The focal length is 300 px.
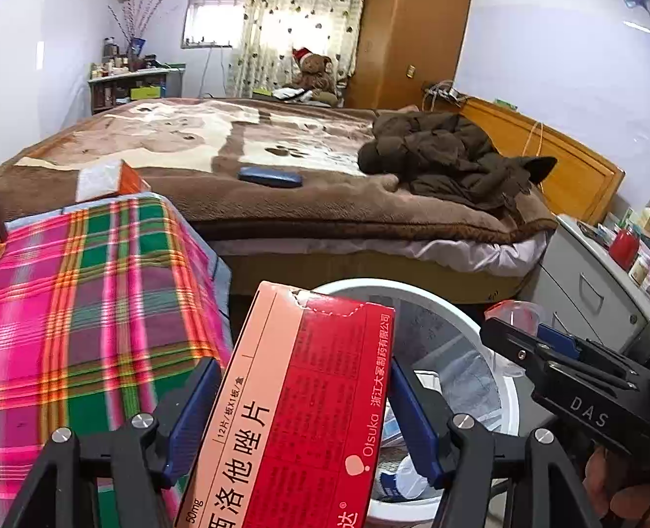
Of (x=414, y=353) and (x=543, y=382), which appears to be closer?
(x=543, y=382)

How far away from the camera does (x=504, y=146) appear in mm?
1215

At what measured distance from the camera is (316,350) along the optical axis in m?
0.103

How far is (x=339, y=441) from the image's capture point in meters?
0.082

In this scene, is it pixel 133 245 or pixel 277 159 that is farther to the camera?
pixel 277 159

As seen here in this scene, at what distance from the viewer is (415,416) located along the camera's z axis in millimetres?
79

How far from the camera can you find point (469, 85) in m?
1.522

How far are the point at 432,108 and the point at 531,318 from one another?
1.844 m

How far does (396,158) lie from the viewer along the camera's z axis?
30.27 inches

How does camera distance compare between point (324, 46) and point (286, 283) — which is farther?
point (324, 46)

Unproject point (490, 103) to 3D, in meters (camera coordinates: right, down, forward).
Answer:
(0.920, -0.888, 1.303)

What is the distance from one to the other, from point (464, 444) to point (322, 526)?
0.152 feet

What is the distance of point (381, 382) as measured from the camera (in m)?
0.097

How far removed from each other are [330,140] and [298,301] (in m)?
1.104

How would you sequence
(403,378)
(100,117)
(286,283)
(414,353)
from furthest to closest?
(100,117)
(286,283)
(414,353)
(403,378)

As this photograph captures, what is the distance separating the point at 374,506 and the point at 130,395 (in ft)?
0.590

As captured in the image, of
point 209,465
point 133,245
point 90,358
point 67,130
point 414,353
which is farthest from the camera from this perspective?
point 67,130

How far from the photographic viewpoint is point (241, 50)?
192.9 cm

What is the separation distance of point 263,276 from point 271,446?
52.8 centimetres

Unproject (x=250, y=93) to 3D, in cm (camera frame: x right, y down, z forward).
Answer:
(-58.2, -142.3, 215.5)

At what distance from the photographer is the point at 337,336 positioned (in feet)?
0.352

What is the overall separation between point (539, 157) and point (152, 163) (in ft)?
3.597

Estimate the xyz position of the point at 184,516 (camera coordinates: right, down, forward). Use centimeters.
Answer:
(-4.0, 7.4, 5.8)
